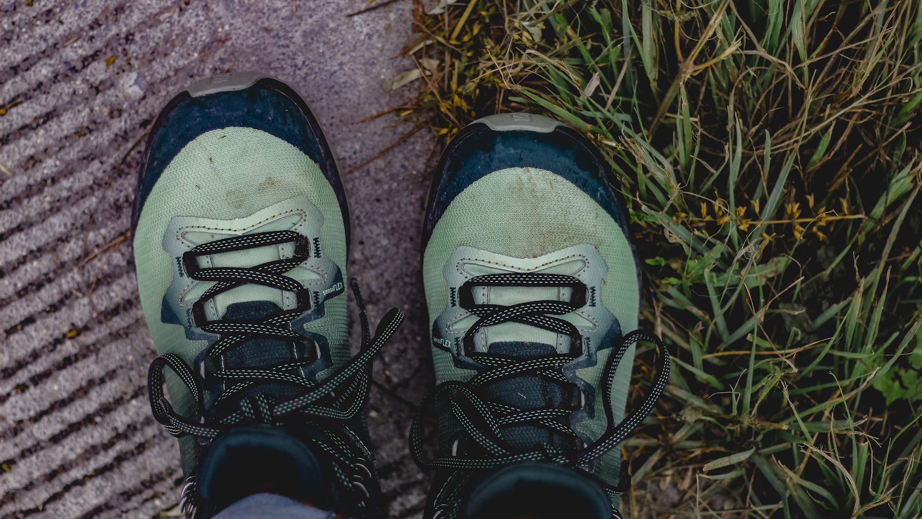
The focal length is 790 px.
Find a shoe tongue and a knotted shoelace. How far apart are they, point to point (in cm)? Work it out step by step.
Shoe tongue: pixel (258, 468), depth ≈ 31.7 cm
Knotted shoelace: pixel (261, 405), depth ≈ 33.4 cm
Offset across the image ≈ 2.2 cm
Depth offset = 33.4 - 31.7 = 1.7 cm
Distance = sqrt(offset across the image^2 + depth offset^2) = sqrt(2.2^2 + 1.7^2) = 2.8 cm
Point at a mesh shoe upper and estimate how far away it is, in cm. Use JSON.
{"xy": [528, 290], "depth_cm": 38.1}
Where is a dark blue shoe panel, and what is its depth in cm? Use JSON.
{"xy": [237, 113], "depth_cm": 38.7}
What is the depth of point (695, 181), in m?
0.390
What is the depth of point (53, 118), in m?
0.416
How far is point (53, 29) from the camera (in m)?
0.415
